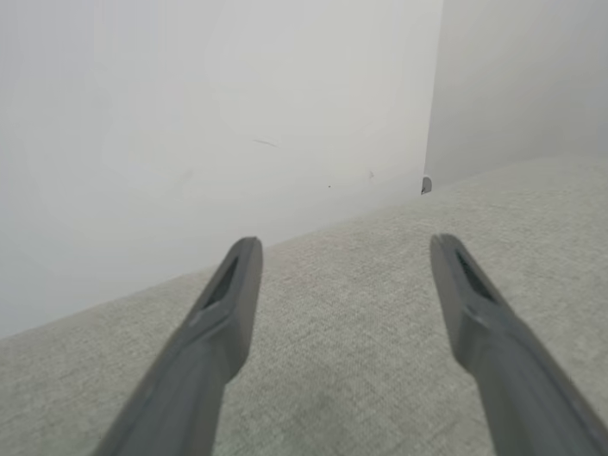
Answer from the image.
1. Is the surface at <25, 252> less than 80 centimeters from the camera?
Yes.
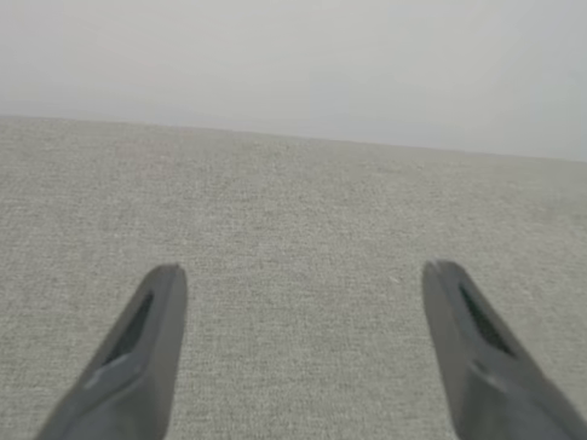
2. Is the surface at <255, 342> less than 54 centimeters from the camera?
Yes.
